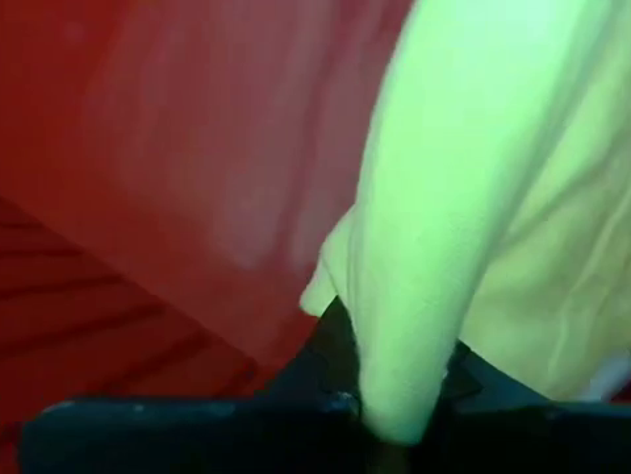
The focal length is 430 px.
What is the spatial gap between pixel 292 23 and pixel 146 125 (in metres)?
0.098

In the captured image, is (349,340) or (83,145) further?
(83,145)

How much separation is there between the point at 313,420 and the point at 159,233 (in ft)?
0.718

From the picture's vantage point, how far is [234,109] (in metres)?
0.230

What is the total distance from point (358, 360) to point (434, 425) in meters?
0.015

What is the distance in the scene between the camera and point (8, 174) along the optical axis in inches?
9.97

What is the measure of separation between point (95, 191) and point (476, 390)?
24.1cm

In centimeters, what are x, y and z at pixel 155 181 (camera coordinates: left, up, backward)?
(8.9, 3.1, -23.8)

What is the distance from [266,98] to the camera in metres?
0.227

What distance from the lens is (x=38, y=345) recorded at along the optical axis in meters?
0.140

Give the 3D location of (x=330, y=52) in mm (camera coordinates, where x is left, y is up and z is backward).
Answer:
(-8, 95, -219)

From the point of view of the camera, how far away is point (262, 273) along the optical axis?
0.222 metres

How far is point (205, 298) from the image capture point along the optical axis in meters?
0.227

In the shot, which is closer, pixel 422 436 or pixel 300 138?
pixel 422 436

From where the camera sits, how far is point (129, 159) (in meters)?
0.241

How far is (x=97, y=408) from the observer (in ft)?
0.115

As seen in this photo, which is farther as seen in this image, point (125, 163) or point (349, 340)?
point (125, 163)

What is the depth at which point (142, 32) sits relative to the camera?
24.2cm

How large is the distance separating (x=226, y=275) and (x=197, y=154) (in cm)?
6.8

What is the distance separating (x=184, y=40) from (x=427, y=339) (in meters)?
0.229

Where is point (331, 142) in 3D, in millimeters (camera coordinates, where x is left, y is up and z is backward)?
(-8, 48, -218)
